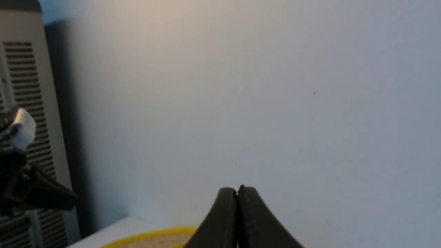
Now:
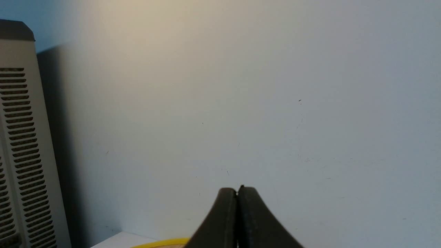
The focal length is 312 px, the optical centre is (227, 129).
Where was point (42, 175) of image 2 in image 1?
[51, 157]
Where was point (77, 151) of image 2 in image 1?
[86, 134]
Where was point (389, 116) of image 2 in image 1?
[408, 118]
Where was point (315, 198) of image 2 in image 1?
[325, 195]
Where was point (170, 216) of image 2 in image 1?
[177, 202]
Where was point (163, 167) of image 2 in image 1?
[171, 155]
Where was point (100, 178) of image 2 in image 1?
[109, 162]
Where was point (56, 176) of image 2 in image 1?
[65, 158]
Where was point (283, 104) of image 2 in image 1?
[297, 99]
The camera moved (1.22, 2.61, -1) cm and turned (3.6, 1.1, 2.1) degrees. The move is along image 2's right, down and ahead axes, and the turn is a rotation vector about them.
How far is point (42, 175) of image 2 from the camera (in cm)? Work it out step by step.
Match in image 1: (51, 157)
Lens distortion: small
Corrected for the turn = (51, 157) rotated by (-3.6, -1.1, -2.1) degrees = (43, 184)
Shift in y = 184 - 175 = 9 px, too small to triangulate
Depth ≈ 106.0 cm
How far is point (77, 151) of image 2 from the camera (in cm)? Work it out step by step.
Match in image 1: (86, 134)
Lens distortion: small
Corrected for the turn = (86, 134) rotated by (-3.6, -1.1, -2.1) degrees = (79, 159)
Shift in y = 159 - 151 = 8 px, too small to triangulate
Depth ≈ 112.7 cm
